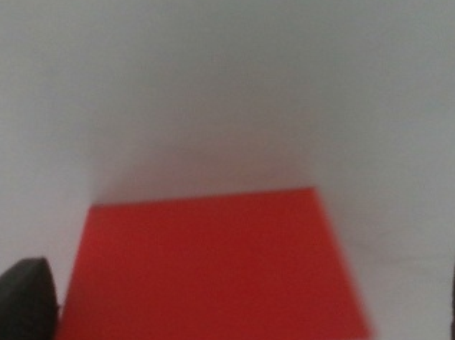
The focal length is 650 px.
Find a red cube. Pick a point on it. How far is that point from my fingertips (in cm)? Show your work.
Where the fingertips would meet: at (262, 305), depth ≈ 11.9 cm
Red cube: at (210, 309), depth ≈ 11.1 cm
Forward = object depth − fingertip depth = 11.1 − 11.9 = -0.8 cm
Right of the fingertips ≈ -0.9 cm
Down from the fingertips ≈ -0.2 cm
Straight-line distance = √(forward² + right² + down²) = √((-0.8)² + (-0.9)² + (-0.2)²) = 1.2 cm
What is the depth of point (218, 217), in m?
0.135
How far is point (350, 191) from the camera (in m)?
0.145
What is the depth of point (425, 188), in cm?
14.6
